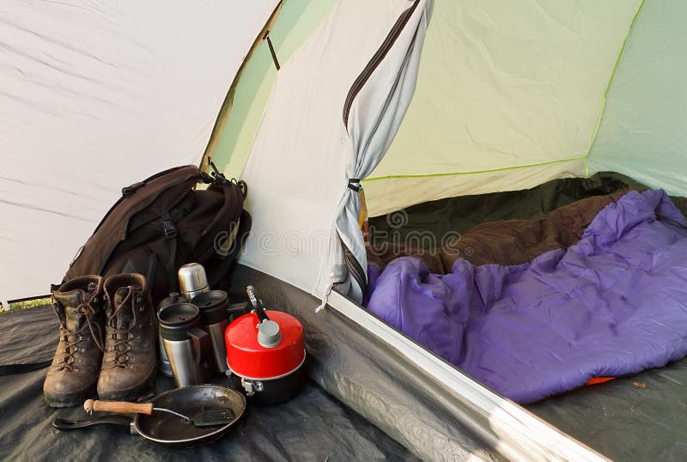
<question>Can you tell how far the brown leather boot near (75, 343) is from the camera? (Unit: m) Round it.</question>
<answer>~1.14 metres.</answer>
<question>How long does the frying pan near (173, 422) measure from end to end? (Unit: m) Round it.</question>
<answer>~0.34 metres.</answer>
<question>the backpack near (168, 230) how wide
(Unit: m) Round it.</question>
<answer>~0.26 metres.</answer>
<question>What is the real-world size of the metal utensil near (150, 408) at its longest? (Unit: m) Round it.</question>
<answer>~0.26 metres.</answer>
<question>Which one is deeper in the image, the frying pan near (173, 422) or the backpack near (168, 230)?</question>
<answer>The backpack.</answer>
